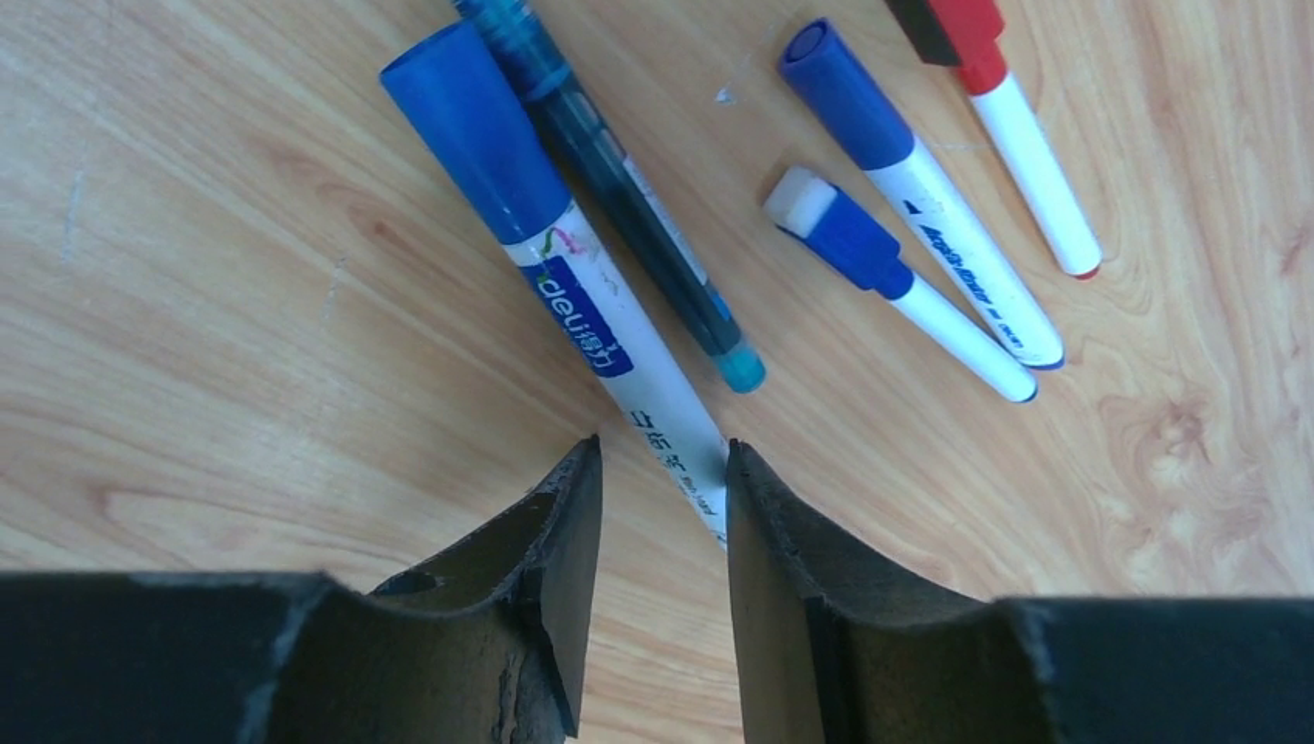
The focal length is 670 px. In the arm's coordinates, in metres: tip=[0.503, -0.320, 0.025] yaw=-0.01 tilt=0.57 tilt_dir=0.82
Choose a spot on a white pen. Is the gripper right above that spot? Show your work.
White pen: pixel (809, 208)
Where the gripper would land: (662, 456)
Offset right in the picture ≈ 0.028 m
Offset up in the picture ≈ 0.053 m
Picture right, in the arm's axes = (cos(yaw), sin(yaw)) = (cos(-0.01), sin(-0.01)) = (1.000, -0.010)
Picture up, in the arm's axes = (-sin(yaw), cos(yaw)) = (0.010, 1.000)
Move = offset right × picture right + offset up × picture up = 0.028 × (1.000, -0.010) + 0.053 × (0.010, 1.000) = (0.029, 0.053) m
Goal = tip + move = (0.503, -0.320) + (0.029, 0.053) = (0.532, -0.267) m
Length of the move = √(0.029² + 0.053²) = 0.060 m
Lined up (within 0.02 m)? 0.060 ≥ 0.02, so no
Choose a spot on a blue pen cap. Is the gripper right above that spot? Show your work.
Blue pen cap: pixel (445, 84)
Where the gripper would land: (662, 456)
Offset right in the picture ≈ -0.038 m
Offset up in the picture ≈ 0.077 m
Picture right, in the arm's axes = (cos(yaw), sin(yaw)) = (cos(-0.01), sin(-0.01)) = (1.000, -0.010)
Picture up, in the arm's axes = (-sin(yaw), cos(yaw)) = (0.010, 1.000)
Move = offset right × picture right + offset up × picture up = -0.038 × (1.000, -0.010) + 0.077 × (0.010, 1.000) = (-0.037, 0.077) m
Goal = tip + move = (0.503, -0.320) + (-0.037, 0.077) = (0.466, -0.243) m
Length of the move = √((-0.037)² + 0.077²) = 0.085 m
Lined up (within 0.02 m)? 0.085 ≥ 0.02, so no
